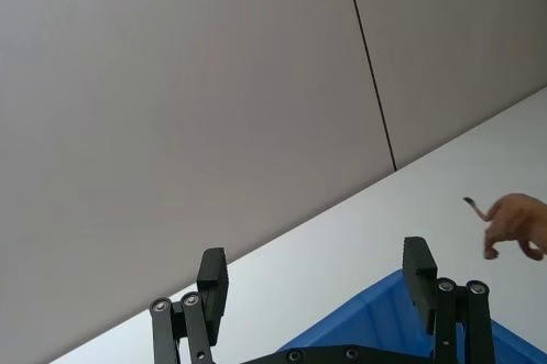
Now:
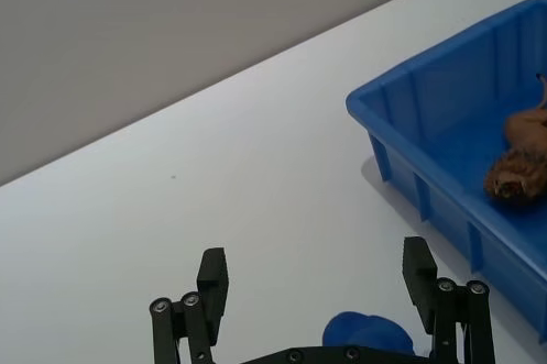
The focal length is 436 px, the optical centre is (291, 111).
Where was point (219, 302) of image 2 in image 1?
on the gripper
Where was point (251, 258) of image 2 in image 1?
out of view
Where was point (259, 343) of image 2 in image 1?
out of view
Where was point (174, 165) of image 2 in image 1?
out of view
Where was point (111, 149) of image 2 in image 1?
out of view
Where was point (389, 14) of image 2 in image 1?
[298, 243]
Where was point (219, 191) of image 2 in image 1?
out of view
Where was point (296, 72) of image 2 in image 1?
hidden
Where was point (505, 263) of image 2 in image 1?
out of view
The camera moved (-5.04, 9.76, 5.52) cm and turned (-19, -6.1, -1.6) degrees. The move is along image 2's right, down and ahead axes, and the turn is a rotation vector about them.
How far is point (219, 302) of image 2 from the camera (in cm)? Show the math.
Same point in image 1: it moves with the camera, so can't triangulate
Depth ≈ 16.3 cm
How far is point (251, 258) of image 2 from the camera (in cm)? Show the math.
Same point in image 1: out of view, so can't triangulate
Depth ≈ 30.2 cm
